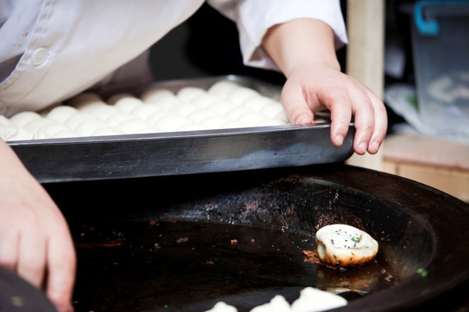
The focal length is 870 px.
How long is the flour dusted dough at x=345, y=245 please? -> 61 mm
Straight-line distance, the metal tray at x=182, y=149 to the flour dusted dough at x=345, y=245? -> 193 mm
